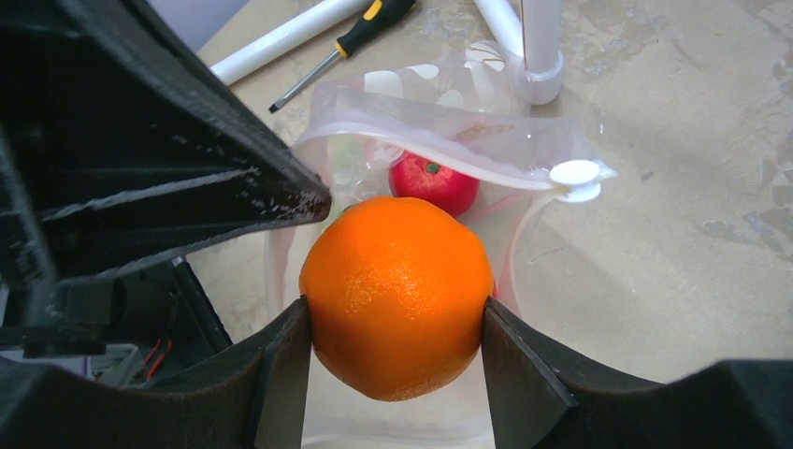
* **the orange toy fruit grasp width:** 6.6cm
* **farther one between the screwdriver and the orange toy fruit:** The screwdriver
